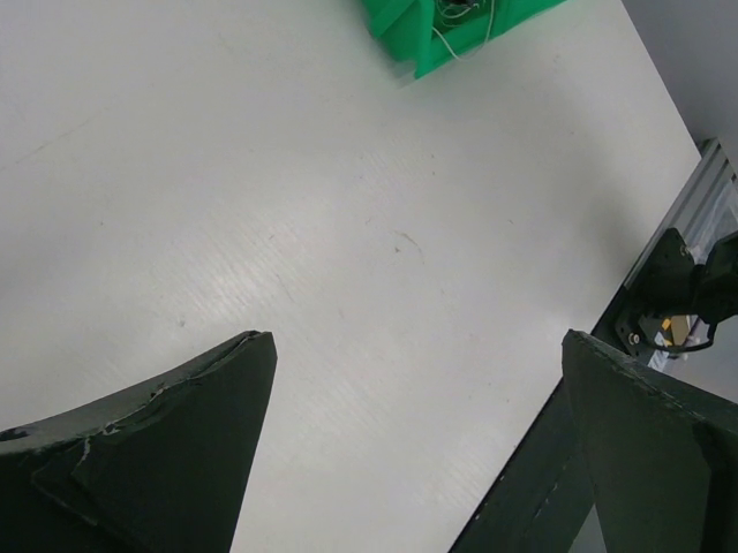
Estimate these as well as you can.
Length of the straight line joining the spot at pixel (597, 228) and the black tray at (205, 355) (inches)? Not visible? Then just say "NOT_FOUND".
NOT_FOUND
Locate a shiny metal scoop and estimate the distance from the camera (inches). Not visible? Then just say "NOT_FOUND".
NOT_FOUND
